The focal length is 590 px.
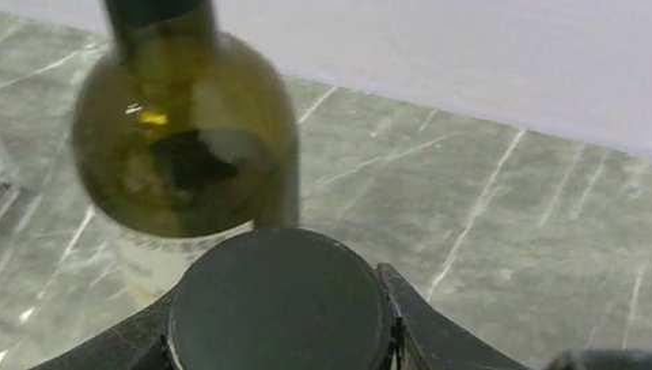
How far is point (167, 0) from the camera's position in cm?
14.3

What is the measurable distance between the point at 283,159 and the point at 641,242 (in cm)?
31.1

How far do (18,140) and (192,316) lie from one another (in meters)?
0.396

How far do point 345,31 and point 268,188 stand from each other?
0.940 feet

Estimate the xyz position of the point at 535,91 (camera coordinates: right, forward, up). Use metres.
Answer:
(0.154, 0.435, 0.068)

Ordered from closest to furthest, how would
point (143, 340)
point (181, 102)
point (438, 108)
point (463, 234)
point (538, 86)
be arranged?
point (143, 340), point (181, 102), point (463, 234), point (538, 86), point (438, 108)

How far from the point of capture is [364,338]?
3.51 inches

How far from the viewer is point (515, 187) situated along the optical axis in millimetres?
420

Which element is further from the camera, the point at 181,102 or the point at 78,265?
the point at 78,265

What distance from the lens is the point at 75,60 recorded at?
485 millimetres

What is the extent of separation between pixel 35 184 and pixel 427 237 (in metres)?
0.272

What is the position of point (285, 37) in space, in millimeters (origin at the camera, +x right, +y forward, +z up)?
(-31, 465, 115)

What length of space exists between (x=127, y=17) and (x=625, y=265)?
0.354 metres

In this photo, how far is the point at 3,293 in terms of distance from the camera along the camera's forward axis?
35.5cm

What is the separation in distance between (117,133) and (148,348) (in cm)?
9.7

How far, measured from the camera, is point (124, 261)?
203 millimetres

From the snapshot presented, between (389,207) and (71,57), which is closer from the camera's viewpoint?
(389,207)

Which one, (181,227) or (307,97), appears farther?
(307,97)

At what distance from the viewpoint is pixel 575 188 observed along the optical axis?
0.422 metres

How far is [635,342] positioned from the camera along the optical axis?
35.1cm

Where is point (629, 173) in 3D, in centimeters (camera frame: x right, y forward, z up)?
(22.3, 43.2, 0.8)

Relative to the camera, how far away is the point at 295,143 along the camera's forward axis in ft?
0.632

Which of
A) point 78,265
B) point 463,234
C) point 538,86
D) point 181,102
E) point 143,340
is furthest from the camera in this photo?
point 538,86
